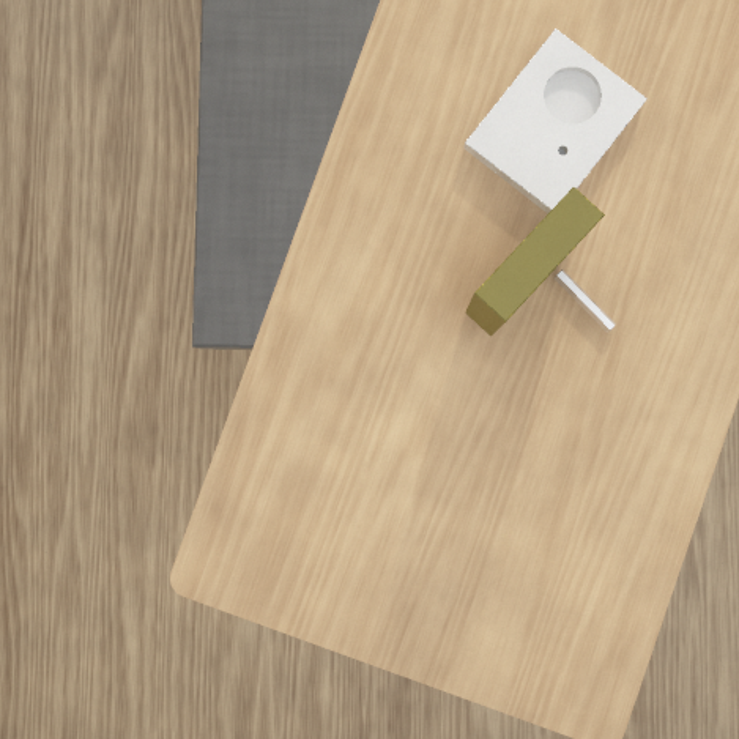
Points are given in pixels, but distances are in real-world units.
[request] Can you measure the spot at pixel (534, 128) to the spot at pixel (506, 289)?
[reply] about 15cm
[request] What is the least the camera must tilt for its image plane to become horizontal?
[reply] about 4 degrees
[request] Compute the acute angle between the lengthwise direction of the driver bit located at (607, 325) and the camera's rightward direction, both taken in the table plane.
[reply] about 46 degrees
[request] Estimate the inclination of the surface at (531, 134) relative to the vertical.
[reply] about 90 degrees
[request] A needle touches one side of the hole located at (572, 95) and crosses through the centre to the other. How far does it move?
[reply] about 4cm
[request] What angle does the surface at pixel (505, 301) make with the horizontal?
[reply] about 0 degrees
